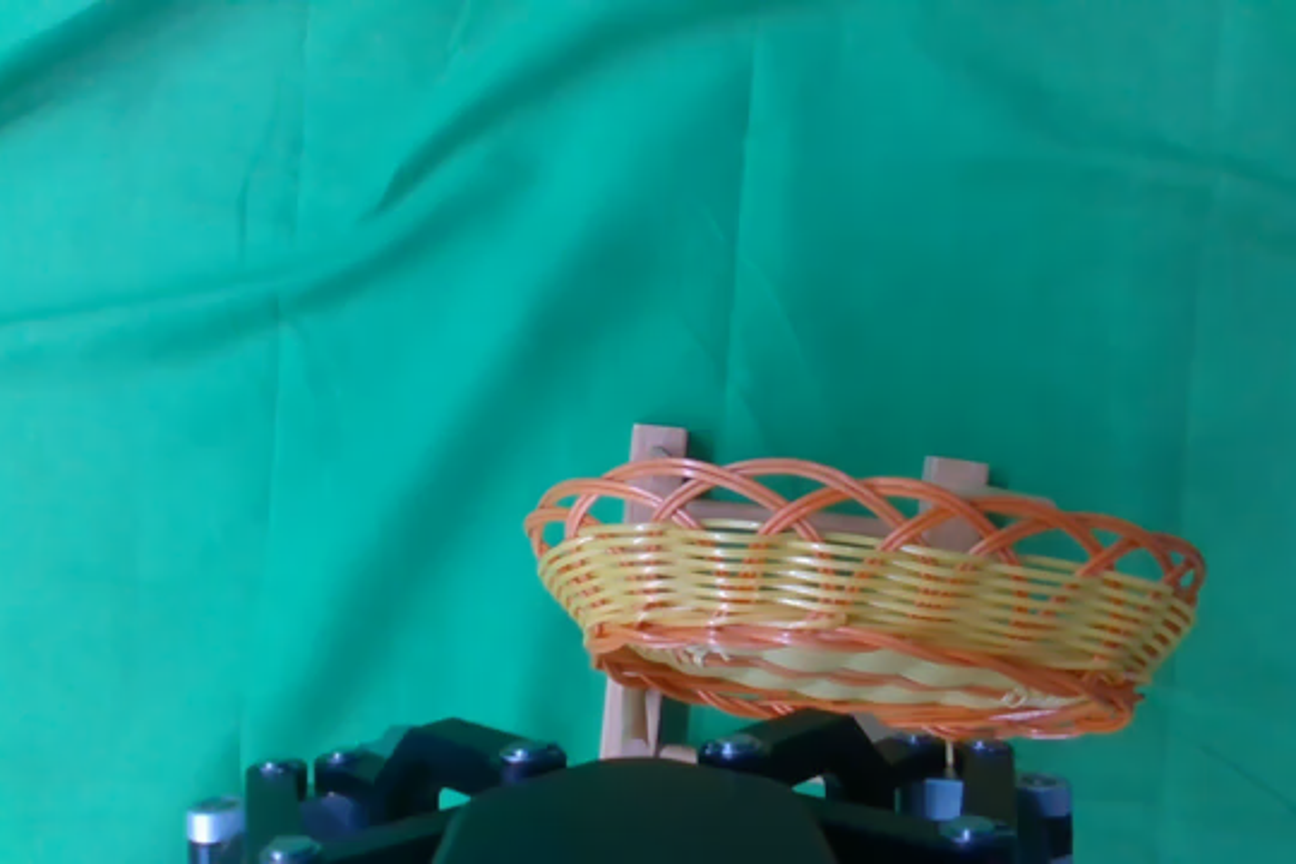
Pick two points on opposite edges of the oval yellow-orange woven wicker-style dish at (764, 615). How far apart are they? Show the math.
True size: about 19.1 cm
Edge pixels: (539, 564), (1186, 632)
Apparent size = sqrt((1186 - 539)^2 + (632 - 564)^2) = 651 px
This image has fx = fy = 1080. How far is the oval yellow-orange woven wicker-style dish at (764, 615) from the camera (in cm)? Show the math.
Depth = focal length * true size / apparent size = 1080 * 19.1 / 651 = 31.7 cm
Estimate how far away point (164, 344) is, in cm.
42.1
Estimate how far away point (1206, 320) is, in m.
0.428
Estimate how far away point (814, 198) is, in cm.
42.6
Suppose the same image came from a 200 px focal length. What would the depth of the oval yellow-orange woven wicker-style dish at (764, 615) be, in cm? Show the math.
Depth = focal length * true size / apparent size = 200 * 19.1 / 651 = 5.9 cm
